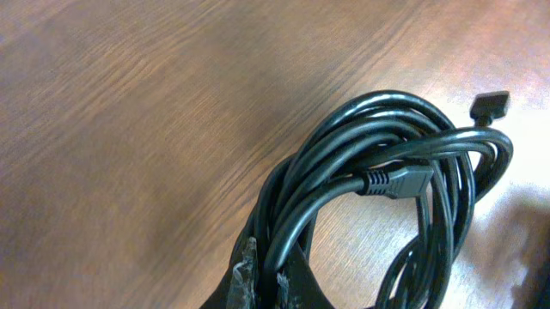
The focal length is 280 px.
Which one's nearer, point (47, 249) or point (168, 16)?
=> point (47, 249)
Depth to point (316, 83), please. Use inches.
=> approximately 12.7 in
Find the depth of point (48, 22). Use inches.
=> approximately 10.7 in
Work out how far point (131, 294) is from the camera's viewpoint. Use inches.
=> approximately 9.4 in
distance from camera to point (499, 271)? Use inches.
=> approximately 12.9 in
